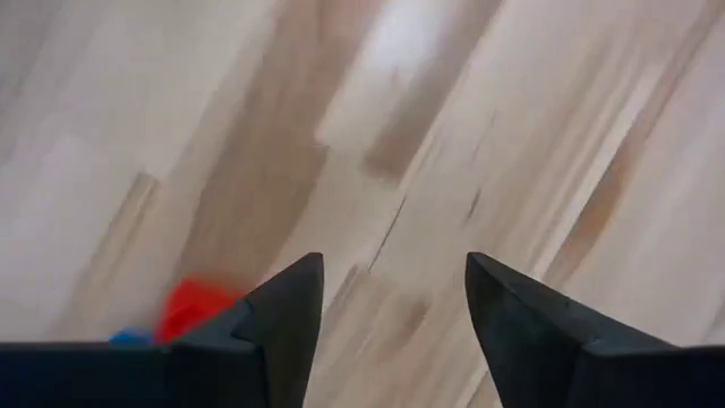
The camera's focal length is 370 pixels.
**Do you think the spot at <566, 190> or the red plastic studded brick near <195, 308> is closer to the camera?**
The red plastic studded brick near <195, 308>.

**Compute the norm of the vector from the red plastic studded brick near <195, 308> to the spot at <325, 122>. (in cm) Round it.**
10 cm.

**Find the depth of the spot at <540, 343>. (in cm) Round it.**
7 cm.

**Checking: how far is the spot at <651, 252> from my camera right now? (in cm) Round it.**
20 cm.

